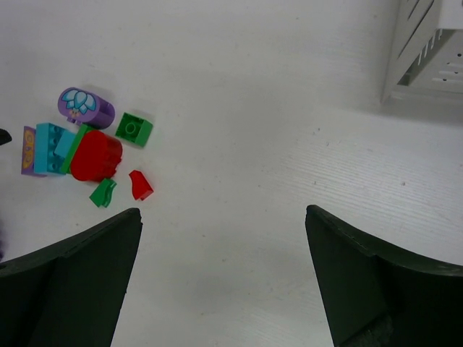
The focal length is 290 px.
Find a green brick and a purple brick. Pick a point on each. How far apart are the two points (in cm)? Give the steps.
Green brick: pixel (134, 129), depth ≈ 33.8 cm
Purple brick: pixel (30, 131), depth ≈ 36.0 cm
Offset in the image plane ≈ 14.1 cm
Depth offset = 36.0 - 33.8 = 2.2 cm
Distance = sqrt(offset in the image plane^2 + depth offset^2) = sqrt(14.1^2 + 2.2^2) = 14.3 cm
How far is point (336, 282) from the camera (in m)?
0.105
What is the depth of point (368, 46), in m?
0.315
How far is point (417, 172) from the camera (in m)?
0.287
